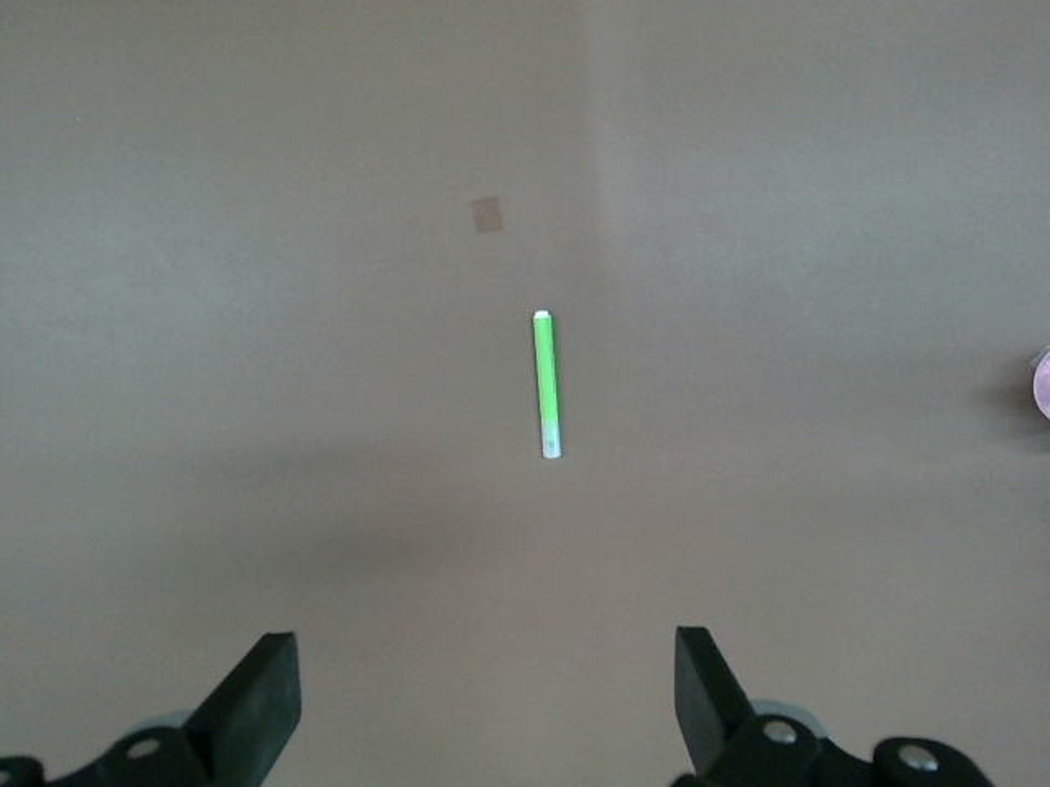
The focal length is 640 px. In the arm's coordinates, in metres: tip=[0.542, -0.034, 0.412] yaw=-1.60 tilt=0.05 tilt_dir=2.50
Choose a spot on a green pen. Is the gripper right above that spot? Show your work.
Green pen: at (545, 386)
Going straight down, the gripper lands at: (532, 409)
Gap right in the picture ~ 0.012 m
Gap up in the picture ~ 0.021 m
Picture right, in the arm's axes = (cos(yaw), sin(yaw)) = (cos(-1.60), sin(-1.60)) = (-0.029, -1.000)
Picture up, in the arm's axes = (-sin(yaw), cos(yaw)) = (1.000, -0.029)
Move = gap right * picture right + gap up * picture up = 0.012 * (-0.029, -1.000) + 0.021 * (1.000, -0.029) = (0.021, -0.013) m
New position = tip + move = (0.542, -0.034) + (0.021, -0.013) = (0.563, -0.047) m
Length of the move = sqrt(0.021**2 + (-0.013)**2) = 0.025 m
Lined up (within 0.02 m)? 0.025 >= 0.02, so no
